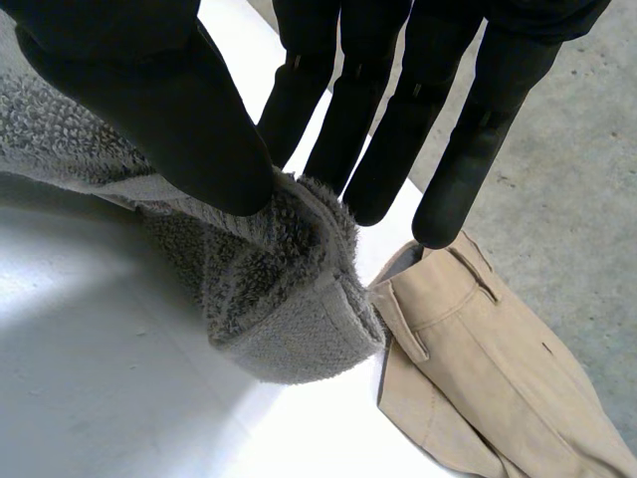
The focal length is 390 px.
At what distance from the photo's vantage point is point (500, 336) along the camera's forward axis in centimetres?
24.4

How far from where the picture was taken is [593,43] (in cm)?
50.9

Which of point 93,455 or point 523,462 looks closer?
point 93,455

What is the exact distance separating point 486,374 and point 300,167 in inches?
9.56

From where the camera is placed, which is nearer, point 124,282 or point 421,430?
point 124,282

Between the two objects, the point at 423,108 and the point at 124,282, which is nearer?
the point at 423,108

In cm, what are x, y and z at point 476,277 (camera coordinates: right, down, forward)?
(11.1, 2.8, 26.8)

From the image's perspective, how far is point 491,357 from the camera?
236mm

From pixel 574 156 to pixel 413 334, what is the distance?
46.9 cm

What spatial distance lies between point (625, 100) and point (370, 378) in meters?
0.529

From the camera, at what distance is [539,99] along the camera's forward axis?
0.551m

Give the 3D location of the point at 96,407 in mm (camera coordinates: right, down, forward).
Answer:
(-81, 63, 143)

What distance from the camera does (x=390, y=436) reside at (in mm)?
232

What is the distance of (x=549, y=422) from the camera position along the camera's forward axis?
22.6cm

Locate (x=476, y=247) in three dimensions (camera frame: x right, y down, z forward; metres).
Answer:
(0.161, 0.012, 0.390)

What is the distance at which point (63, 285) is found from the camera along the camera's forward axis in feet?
0.531

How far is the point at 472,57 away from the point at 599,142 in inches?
8.39

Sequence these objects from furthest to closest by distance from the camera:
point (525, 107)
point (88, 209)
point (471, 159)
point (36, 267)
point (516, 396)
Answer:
point (525, 107) → point (516, 396) → point (88, 209) → point (36, 267) → point (471, 159)

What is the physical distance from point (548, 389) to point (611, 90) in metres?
0.474

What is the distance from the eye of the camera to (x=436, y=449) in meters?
0.235

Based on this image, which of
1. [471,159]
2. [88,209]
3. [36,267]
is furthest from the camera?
[88,209]

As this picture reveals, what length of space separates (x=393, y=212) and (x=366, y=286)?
0.598 feet

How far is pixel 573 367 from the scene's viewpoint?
0.355 meters
